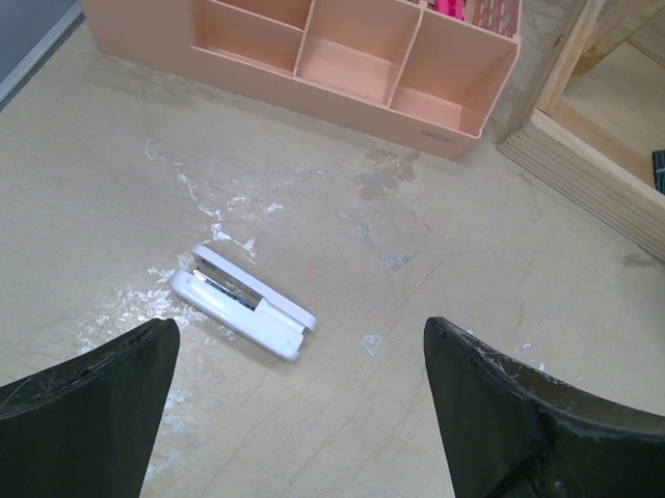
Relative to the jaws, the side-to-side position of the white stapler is 54mm to the left.
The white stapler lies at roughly 313mm from the camera.
